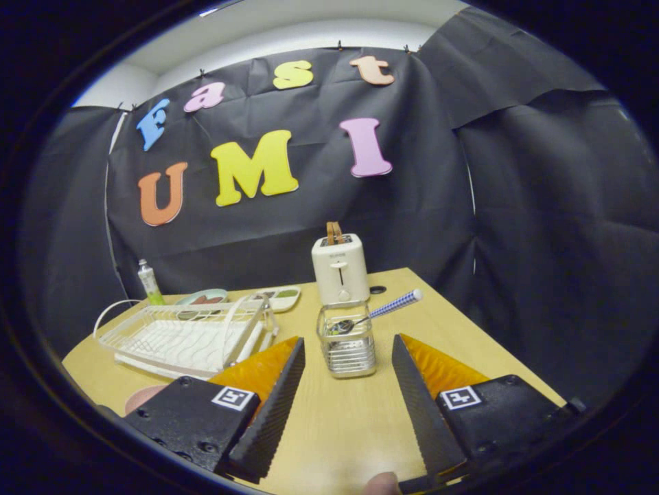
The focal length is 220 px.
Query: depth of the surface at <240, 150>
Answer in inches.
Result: Roughly 30.6 inches.
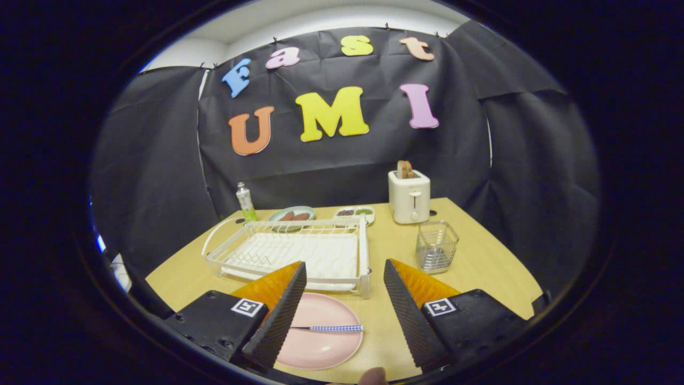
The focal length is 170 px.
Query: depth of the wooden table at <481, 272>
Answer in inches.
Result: Roughly 9.7 inches.
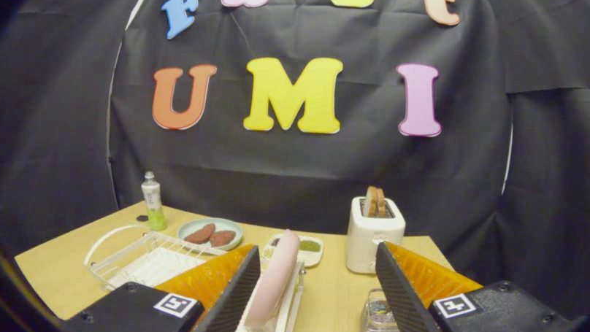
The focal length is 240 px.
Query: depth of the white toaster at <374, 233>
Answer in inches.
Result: Roughly 18.1 inches.
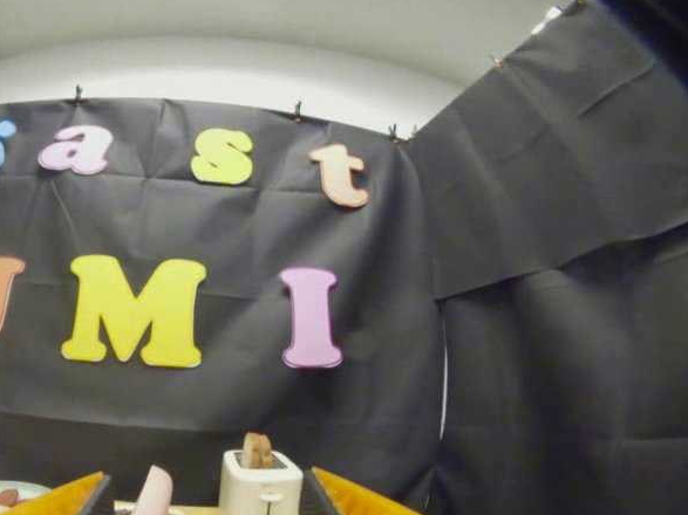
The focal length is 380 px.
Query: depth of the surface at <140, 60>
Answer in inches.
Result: Roughly 47.3 inches.
